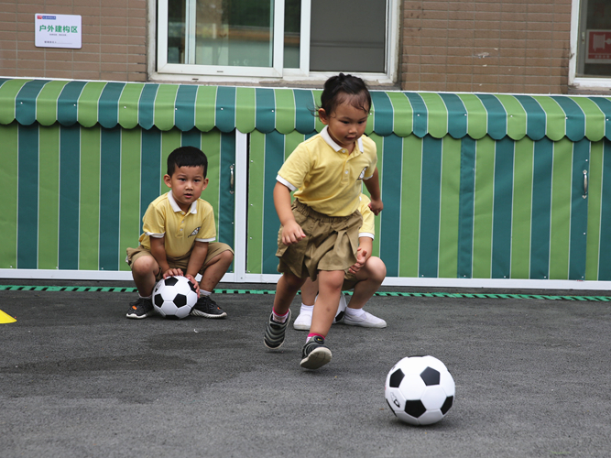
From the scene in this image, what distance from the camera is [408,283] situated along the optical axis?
644cm

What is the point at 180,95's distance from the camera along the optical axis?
6315 millimetres

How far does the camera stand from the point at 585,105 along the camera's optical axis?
6.52m

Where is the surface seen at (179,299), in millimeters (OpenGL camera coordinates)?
(-840, -466, -4587)

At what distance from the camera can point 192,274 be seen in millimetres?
4822

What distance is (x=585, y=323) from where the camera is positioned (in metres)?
4.87

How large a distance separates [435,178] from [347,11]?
2339mm

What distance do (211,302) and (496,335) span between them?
1.91 m

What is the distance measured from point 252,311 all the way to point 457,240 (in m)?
2.35

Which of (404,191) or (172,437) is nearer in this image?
(172,437)

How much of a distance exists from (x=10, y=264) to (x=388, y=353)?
13.2 ft

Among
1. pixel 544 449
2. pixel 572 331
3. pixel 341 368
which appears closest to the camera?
pixel 544 449

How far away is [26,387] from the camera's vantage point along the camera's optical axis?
2869mm

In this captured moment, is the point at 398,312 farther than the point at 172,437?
Yes

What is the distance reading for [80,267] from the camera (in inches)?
247

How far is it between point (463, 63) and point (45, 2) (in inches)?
170

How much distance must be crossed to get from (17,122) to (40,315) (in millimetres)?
2261

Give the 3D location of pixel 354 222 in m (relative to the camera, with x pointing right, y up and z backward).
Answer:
(0.25, 0.04, -3.54)

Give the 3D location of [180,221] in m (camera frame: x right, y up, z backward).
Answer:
(-0.86, 0.05, -4.73)

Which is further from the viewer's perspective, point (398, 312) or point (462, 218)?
point (462, 218)

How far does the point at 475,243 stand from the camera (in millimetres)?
6471

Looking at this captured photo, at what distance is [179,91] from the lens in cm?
643

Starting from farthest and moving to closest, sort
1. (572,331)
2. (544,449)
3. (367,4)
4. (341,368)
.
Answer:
(367,4), (572,331), (341,368), (544,449)
